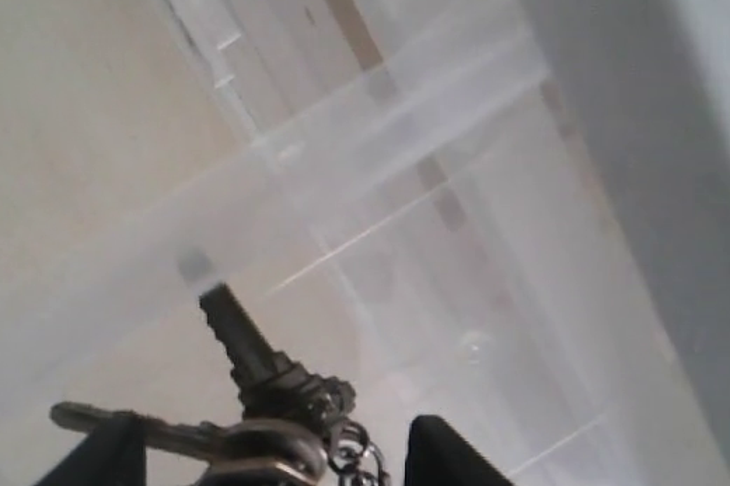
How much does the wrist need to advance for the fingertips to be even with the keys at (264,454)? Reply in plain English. To be level with the keys at (264,454), the gripper must still advance 0.6 inches.
